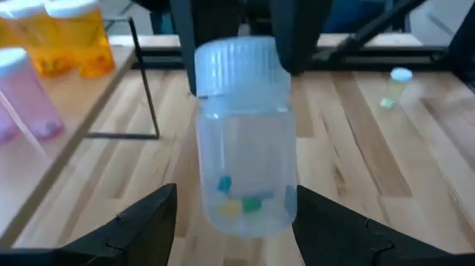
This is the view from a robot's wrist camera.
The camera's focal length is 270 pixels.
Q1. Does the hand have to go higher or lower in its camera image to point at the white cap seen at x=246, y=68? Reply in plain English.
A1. Camera frame says up.

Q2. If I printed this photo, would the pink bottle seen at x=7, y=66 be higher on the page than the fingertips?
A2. Yes.

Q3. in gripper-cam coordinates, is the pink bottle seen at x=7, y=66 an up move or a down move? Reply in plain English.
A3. Direction: up.

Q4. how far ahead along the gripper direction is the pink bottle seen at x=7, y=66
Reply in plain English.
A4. About 3.0 inches along the axis.

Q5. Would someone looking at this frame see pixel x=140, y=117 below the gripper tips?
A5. No.

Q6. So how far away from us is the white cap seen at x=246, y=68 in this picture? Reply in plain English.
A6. I'd estimate 3.5 inches.

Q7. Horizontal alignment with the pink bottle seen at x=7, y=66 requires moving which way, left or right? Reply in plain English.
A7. Hmm, left.

